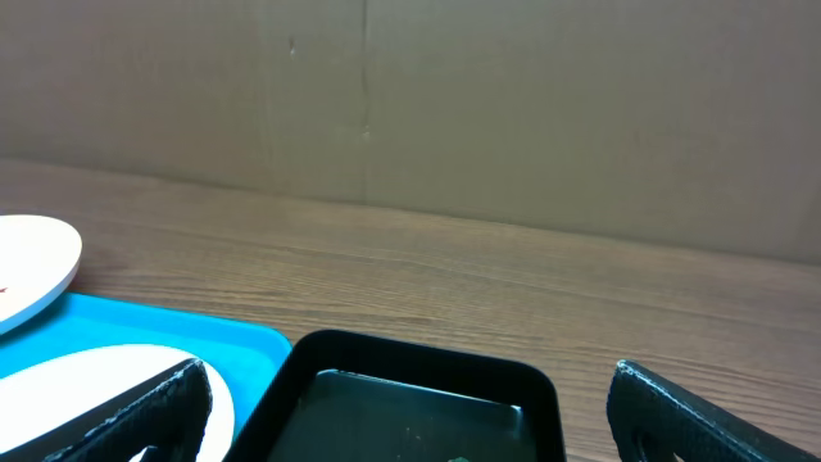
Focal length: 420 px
forward distance from fingertips along the tool axis to the black tray @ <423, 384> - 171mm
TCP vertical move in camera frame for the black tray @ <423, 384> - down
gripper lateral delta to the black tray @ <423, 384> - right: 12mm
